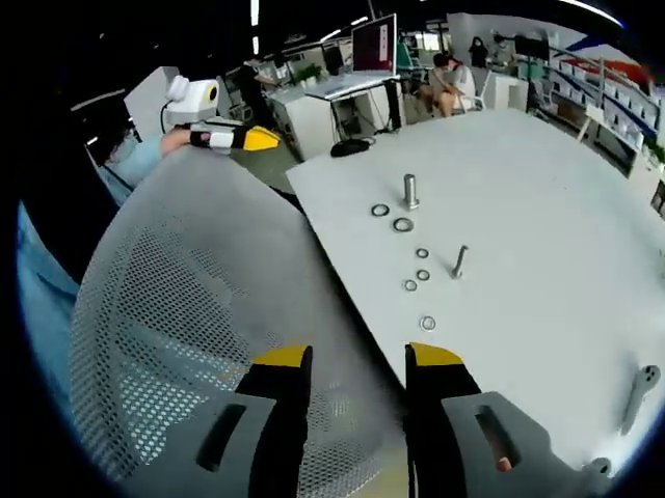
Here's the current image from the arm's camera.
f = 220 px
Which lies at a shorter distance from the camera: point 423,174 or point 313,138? point 423,174
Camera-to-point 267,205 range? 13.6 inches
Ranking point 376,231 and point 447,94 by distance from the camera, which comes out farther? point 447,94
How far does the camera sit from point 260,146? 10.8 inches
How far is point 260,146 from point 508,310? 16.1 inches
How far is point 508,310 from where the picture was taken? 8.8 inches
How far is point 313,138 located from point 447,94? 52.3 inches
